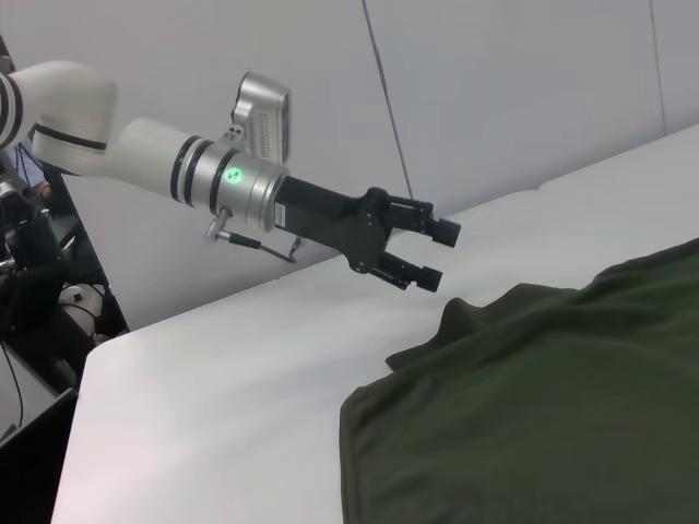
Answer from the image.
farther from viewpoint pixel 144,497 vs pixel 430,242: pixel 430,242
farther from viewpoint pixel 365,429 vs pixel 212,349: pixel 212,349
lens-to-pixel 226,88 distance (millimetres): 763
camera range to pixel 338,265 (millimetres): 814
